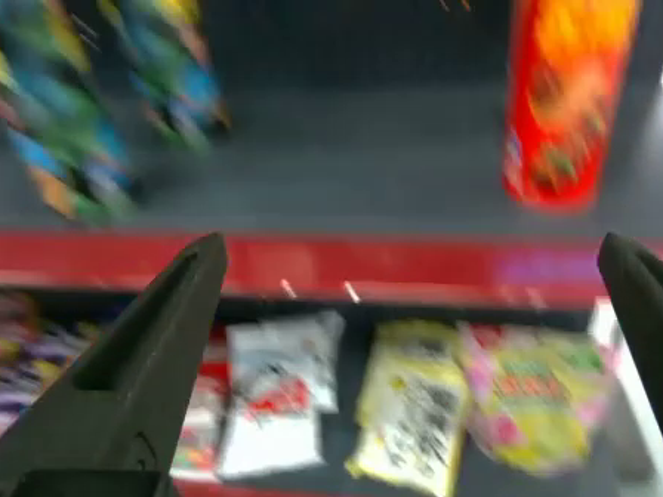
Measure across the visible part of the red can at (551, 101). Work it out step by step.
True span ≈ 6.1 cm
Opposite edges: (510, 99), (616, 106)
Apparent span = sqrt((616 - 510)^2 + (106 - 99)^2) = 106 px
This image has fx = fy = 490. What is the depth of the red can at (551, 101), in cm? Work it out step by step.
Depth = focal length * true span / apparent span = 490 * 6.1 / 106 = 28.2 cm
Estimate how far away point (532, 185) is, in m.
0.324
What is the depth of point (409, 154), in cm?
42.2
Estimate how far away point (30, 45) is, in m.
0.307
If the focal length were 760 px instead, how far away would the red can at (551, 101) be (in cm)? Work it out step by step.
Depth = focal length * true span / apparent span = 760 * 6.1 / 106 = 43.7 cm
